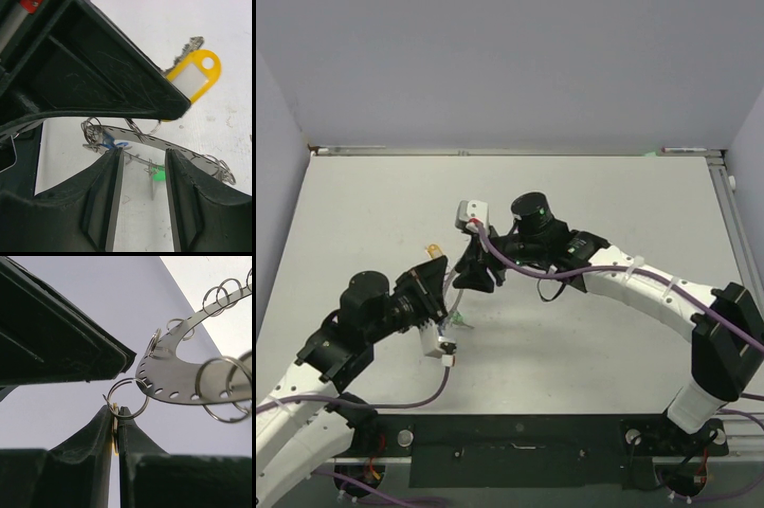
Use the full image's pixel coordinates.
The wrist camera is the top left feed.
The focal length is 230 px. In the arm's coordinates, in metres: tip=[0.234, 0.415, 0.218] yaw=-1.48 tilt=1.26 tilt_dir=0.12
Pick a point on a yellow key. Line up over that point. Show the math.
Yellow key: pixel (192, 78)
Going straight down, the gripper lands at: (158, 190)
Gap right in the image ≈ 0.031 m
Gap up in the image ≈ 0.031 m
Image right, in the arm's axes = (cos(yaw), sin(yaw)) = (cos(-1.48), sin(-1.48)) = (0.091, -0.996)
Image up, in the arm's axes = (-sin(yaw), cos(yaw)) = (0.996, 0.091)
Move = gap right · image right + gap up · image up = 0.031 · (0.091, -0.996) + 0.031 · (0.996, 0.091) = (0.034, -0.028) m
Goal = tip + move = (0.234, 0.415) + (0.034, -0.028) = (0.268, 0.387) m
Length of the move = √(0.034² + (-0.028)²) = 0.044 m
Lined up before the move (within 0.02 m)? 0.044 ≥ 0.02, so no
